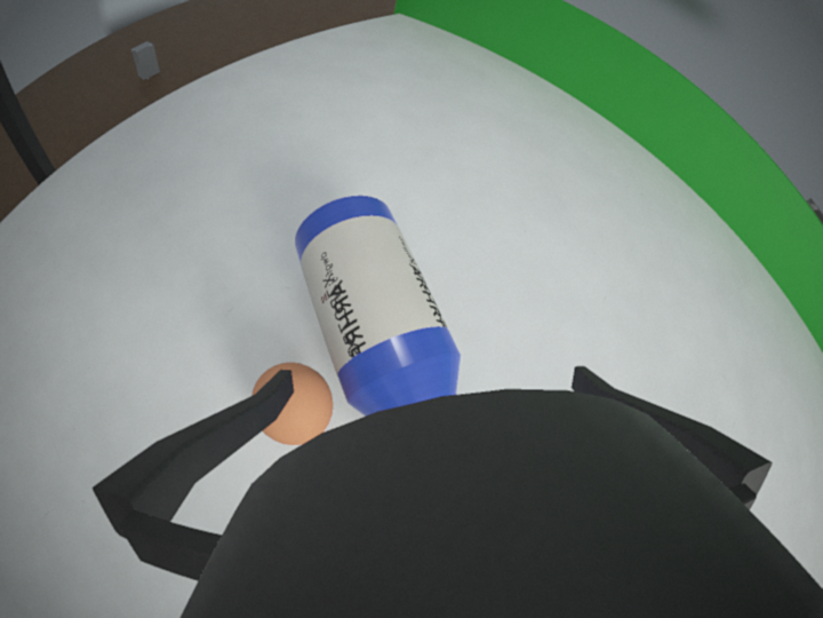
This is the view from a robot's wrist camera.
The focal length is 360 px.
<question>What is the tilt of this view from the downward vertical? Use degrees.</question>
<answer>29 degrees</answer>
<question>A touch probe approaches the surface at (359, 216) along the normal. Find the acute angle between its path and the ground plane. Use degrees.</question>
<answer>85 degrees</answer>
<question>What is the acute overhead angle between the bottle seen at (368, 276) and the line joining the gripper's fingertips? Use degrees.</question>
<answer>67 degrees</answer>
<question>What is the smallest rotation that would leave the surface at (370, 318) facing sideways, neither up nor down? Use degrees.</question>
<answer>69 degrees</answer>
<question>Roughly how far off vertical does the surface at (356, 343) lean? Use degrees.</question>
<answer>49 degrees</answer>
